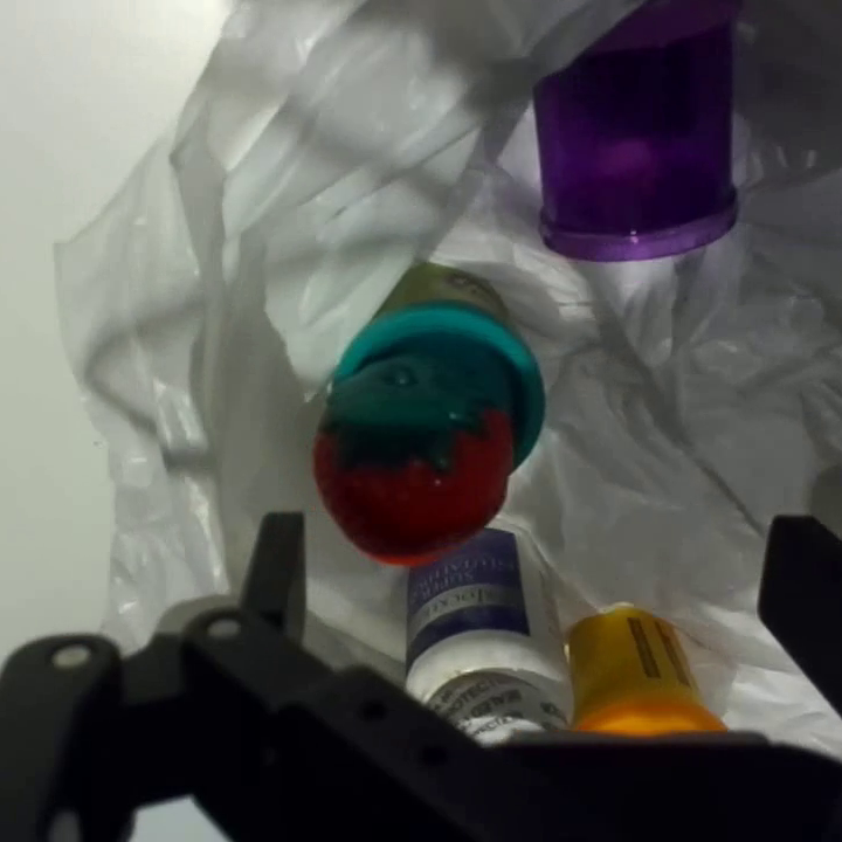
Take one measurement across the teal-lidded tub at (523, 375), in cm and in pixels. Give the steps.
True size ≈ 4.7 cm
Edges: (335, 369), (516, 467)
Size in the image = √((516 − 335)² + (467 − 369)²) = 206 px
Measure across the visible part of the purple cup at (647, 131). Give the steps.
True size ≈ 4.2 cm
Edges: (537, 131), (731, 131)
Size in the image = 731 − 537 = 194 px
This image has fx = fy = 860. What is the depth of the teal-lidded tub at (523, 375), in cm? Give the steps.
Distance from the camera = focal length × true size / size in the image = 860 × 4.7 / 206 = 19.6 cm
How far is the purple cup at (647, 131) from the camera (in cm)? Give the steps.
Distance from the camera = focal length × true size / size in the image = 860 × 4.2 / 194 = 18.6 cm
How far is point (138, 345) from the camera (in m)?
0.177
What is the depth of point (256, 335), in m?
0.202
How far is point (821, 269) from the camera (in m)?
0.209
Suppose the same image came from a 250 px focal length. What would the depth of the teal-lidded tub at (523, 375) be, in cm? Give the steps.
Distance from the camera = focal length × true size / size in the image = 250 × 4.7 / 206 = 5.7 cm
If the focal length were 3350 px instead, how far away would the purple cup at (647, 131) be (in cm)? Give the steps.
Distance from the camera = focal length × true size / size in the image = 3350 × 4.2 / 194 = 72.5 cm
